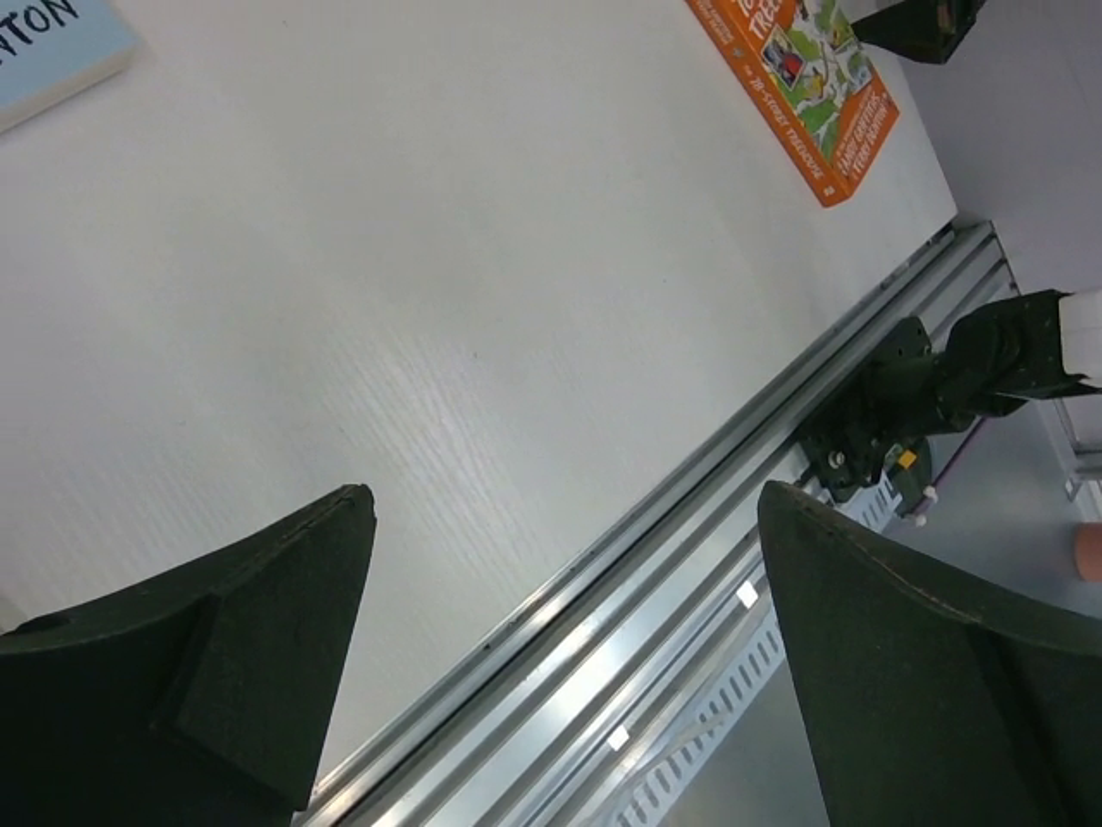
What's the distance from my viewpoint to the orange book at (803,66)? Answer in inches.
about 20.4in
